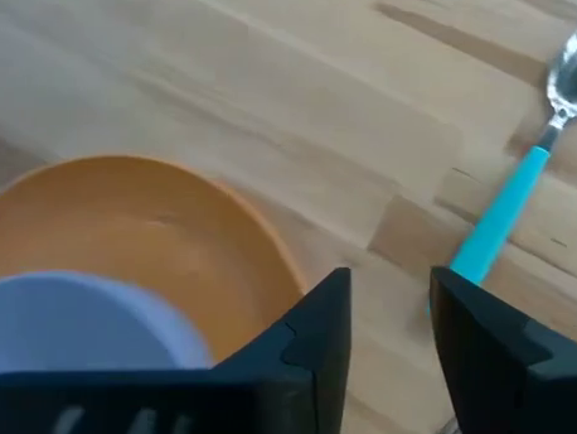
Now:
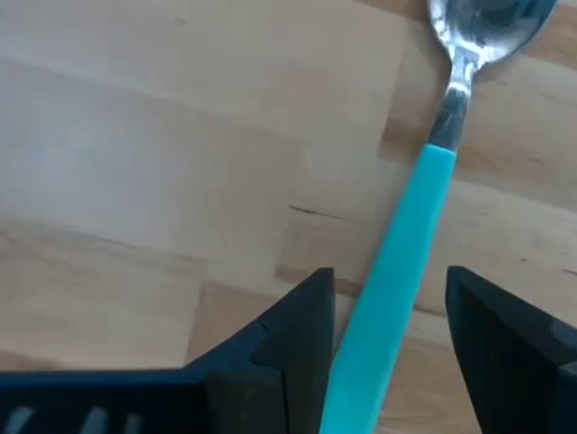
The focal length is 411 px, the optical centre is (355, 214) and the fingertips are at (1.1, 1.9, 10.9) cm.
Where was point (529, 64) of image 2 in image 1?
out of view
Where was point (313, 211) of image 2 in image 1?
[461, 171]
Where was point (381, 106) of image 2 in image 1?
[510, 127]
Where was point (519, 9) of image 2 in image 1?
out of view
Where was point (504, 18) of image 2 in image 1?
out of view
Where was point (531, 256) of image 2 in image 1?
out of view
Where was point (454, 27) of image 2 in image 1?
[558, 91]
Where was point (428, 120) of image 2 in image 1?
[536, 139]
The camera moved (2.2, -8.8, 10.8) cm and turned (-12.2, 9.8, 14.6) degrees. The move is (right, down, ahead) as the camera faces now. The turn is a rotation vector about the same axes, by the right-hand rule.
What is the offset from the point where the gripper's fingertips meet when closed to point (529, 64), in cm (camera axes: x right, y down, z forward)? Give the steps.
In image 1: out of view, so can't triangulate
Depth by eye ≈ 13.7 cm
Right of the camera = (x - centre x) × depth / focal length = (529 - 355) × 13.7 / 411 = 5.8 cm
Down from the camera = (y - centre y) × depth / focal length = (64 - 214) × 13.7 / 411 = -5.0 cm
From the fingertips = (right, down, depth) - fingertips = (5.8, -5.0, 13.7) - (1.1, 1.9, 10.9) = (4.7, -6.9, 2.8) cm
If I closed now, would that point be between the fingertips? no
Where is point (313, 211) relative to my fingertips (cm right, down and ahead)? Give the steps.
In image 1: (461, 171)
Lens distortion: small
With the camera's turn undone = (461, 171) rotated by (12.2, -9.8, -14.6) degrees = (367, 65)
Shift in y = 65 - 211 = -146 px
Pixels from centre = 65 - 214 = -149 px
Depth = (focal length × move down - pixels from centre × move ahead) / shift = (411 × (-8.8) - (-149) × 10.8) / (-146) = (-3616.8 - (-1609.2)) / (-146) = -2007.6 / (-146) = 13.8 cm
Right of the camera = (x - centre x) × depth / focal length = (313 - 355) × 13.8 / 411 = -1.4 cm
Down from the camera = (y - centre y) × depth / focal length = (211 - 214) × 13.8 / 411 = -0.1 cm
From the fingertips = (right, down, depth) - fingertips = (-1.4, -0.1, 13.8) - (1.1, 1.9, 10.9) = (-2.5, -2.0, 2.9) cm
If I closed now, would that point be between the fingertips? no
